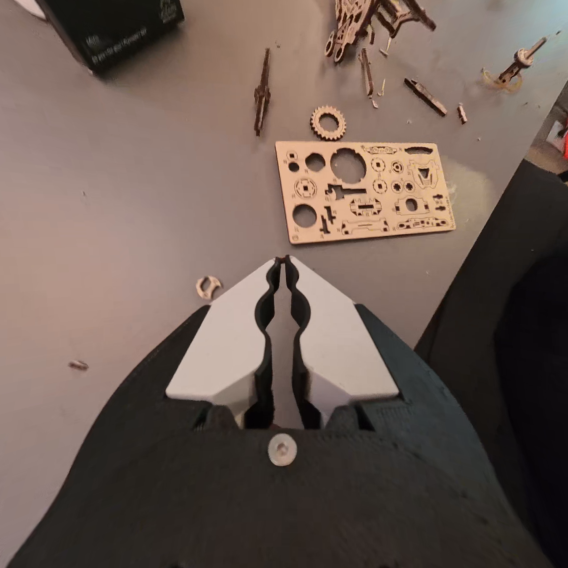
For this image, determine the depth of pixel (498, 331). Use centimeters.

23.3

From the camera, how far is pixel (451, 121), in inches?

9.9

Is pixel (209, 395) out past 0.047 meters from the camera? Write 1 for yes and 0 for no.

1

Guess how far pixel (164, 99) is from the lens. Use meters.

0.200

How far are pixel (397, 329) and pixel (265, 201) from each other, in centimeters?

15.9

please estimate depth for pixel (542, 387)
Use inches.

7.6

